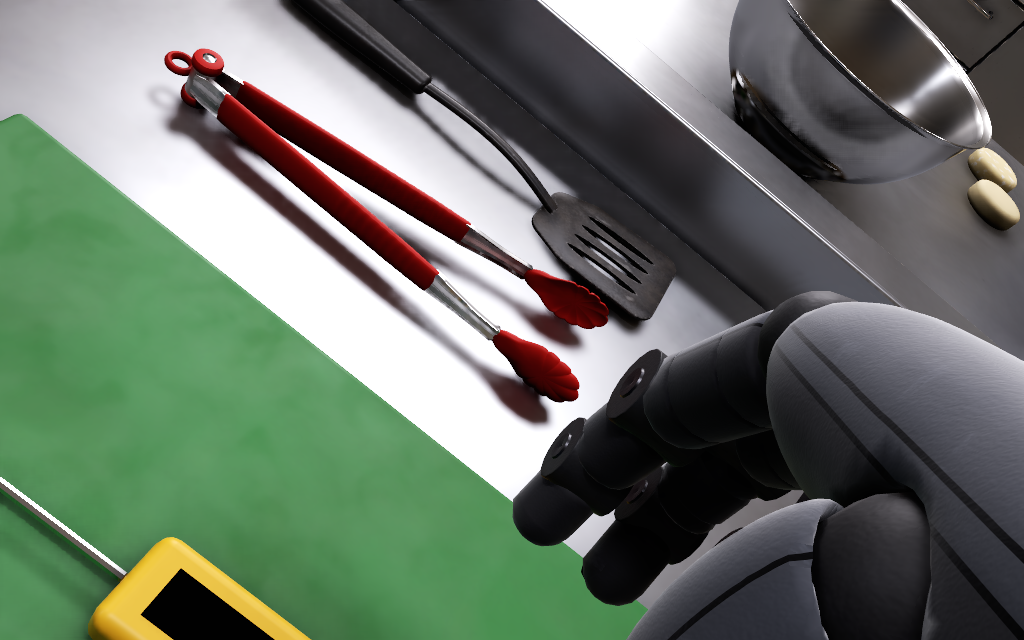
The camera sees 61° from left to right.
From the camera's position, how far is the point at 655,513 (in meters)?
0.193

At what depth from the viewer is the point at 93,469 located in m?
0.325

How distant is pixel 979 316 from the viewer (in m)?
0.844

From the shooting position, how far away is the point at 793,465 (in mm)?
112

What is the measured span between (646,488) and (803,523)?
0.113m

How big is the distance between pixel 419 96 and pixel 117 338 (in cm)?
28.9

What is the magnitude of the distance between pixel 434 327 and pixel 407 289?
26 mm

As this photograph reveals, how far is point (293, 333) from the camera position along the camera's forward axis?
40.5cm

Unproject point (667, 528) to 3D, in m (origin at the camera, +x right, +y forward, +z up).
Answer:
(0.034, 0.194, -0.046)

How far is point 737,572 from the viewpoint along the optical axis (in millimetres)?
86

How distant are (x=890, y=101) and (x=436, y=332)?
2.024 feet

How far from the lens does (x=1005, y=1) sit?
2.091 metres

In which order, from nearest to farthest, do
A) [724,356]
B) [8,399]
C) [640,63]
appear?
[724,356] → [8,399] → [640,63]

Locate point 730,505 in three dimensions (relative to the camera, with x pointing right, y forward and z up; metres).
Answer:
(0.047, 0.187, -0.040)

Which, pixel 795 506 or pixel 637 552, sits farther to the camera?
pixel 637 552

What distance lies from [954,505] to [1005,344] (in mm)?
877

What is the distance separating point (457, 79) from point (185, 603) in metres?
0.421

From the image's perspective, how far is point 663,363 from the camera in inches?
6.65

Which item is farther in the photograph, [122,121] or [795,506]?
[122,121]

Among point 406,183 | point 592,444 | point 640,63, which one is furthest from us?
point 640,63

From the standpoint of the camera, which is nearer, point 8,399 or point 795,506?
point 795,506

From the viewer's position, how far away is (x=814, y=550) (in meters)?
0.085

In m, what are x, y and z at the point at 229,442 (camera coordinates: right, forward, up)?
(-0.116, 0.359, -0.050)
